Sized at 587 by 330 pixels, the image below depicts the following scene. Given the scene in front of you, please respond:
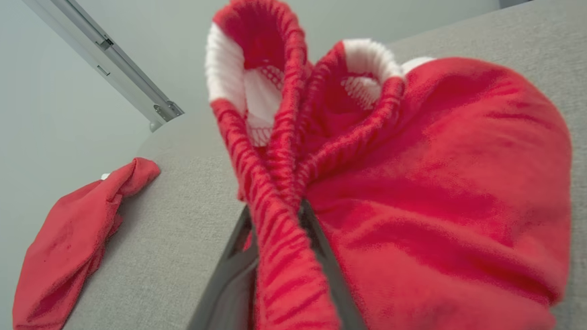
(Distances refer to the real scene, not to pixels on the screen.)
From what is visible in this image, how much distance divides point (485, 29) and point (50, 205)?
0.94 m

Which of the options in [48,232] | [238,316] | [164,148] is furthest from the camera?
[164,148]

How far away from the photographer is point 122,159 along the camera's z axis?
0.94 m

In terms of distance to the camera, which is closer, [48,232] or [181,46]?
[48,232]

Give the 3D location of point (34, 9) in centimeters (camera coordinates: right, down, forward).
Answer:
(-66.0, -40.0, 79.9)

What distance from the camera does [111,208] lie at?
0.36 meters

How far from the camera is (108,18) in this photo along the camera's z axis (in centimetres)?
93.5

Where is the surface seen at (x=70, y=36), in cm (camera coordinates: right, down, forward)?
(-61.0, -35.4, 86.8)

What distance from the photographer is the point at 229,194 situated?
1.071 feet

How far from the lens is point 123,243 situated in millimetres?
375

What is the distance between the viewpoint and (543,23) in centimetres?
29.0

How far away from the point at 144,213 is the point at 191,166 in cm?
8.3

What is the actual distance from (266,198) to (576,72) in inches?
10.01

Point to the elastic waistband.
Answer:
[271,163]

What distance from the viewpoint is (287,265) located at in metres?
0.07

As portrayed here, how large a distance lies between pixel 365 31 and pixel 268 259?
73.6cm

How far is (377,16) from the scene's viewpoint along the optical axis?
27.56 inches

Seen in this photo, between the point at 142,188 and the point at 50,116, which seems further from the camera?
the point at 50,116
